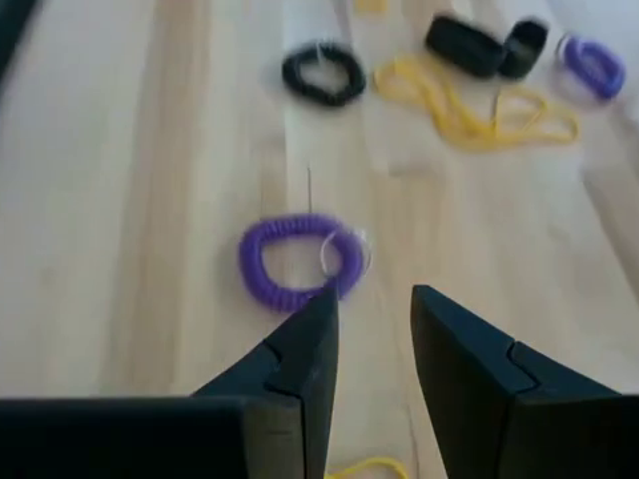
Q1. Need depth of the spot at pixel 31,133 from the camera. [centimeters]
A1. 21.4

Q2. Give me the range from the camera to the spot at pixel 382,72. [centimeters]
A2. 27.6

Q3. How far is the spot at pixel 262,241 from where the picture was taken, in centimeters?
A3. 19.6

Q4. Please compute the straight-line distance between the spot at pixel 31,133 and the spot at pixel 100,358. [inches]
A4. 4.6

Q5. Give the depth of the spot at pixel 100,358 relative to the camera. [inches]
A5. 7.0

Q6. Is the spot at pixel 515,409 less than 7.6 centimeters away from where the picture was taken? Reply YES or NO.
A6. YES

